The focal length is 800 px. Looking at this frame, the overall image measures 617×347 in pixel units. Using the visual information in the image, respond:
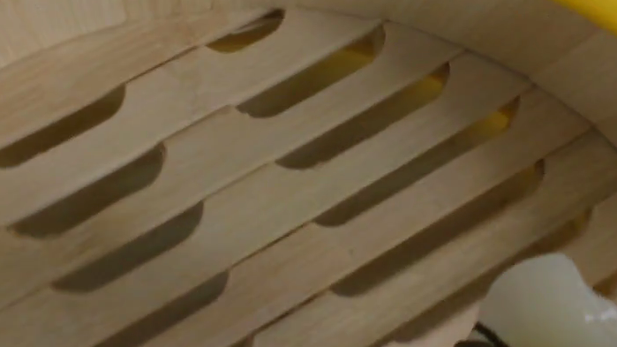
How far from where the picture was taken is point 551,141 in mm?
174

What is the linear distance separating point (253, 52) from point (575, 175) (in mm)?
73

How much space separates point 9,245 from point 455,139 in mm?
94

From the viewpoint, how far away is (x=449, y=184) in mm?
169

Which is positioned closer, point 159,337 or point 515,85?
point 159,337

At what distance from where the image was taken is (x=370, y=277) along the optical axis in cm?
16.4

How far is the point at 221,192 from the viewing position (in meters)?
0.162

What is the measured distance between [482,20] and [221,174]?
6.1 cm

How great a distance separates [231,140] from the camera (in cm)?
16.5

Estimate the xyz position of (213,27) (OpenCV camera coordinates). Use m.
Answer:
(-0.020, -0.030, 0.167)

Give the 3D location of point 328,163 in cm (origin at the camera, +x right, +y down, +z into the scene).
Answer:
(0.4, -0.2, 16.7)

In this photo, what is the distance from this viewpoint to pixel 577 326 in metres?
0.115

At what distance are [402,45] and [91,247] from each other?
3.06 inches

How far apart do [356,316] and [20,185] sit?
7.2 cm

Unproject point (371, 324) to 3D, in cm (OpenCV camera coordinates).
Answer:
(1.3, 3.1, 16.1)

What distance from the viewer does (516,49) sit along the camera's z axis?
0.545 ft

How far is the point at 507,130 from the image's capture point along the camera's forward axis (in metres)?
0.173

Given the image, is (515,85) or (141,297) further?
(515,85)

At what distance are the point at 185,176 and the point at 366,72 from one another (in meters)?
0.045

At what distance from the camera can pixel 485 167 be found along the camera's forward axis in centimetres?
17.1
